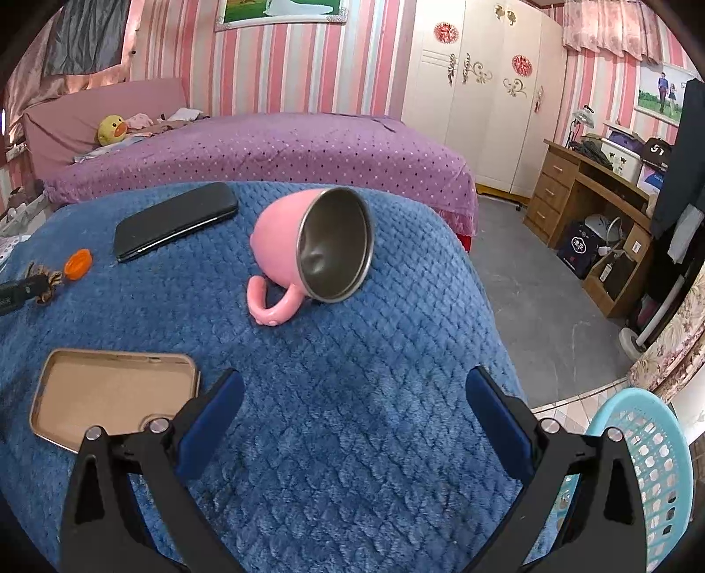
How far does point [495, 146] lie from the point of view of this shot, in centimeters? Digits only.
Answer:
194.0
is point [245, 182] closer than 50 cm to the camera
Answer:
yes
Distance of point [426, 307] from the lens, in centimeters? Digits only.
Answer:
18.8
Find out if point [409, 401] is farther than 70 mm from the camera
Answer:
yes
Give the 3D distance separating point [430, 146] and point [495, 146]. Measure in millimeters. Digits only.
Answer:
1591
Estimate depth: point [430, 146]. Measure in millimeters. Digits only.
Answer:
903
